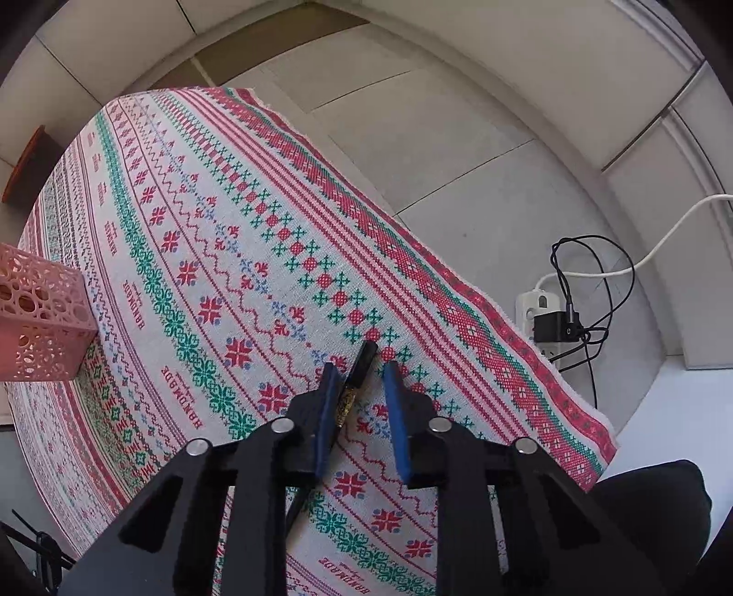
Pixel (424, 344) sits 5.0 in from the camera.
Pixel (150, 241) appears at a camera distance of 5.8 in.
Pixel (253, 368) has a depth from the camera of 5.1 in.
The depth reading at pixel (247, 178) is 5.8 in.
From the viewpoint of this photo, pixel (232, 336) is 5.3 in away.
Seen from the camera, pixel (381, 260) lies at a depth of 5.3 in.
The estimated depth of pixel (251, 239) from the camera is 5.5 in.
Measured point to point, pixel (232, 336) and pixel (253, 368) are 0.8 in apart.
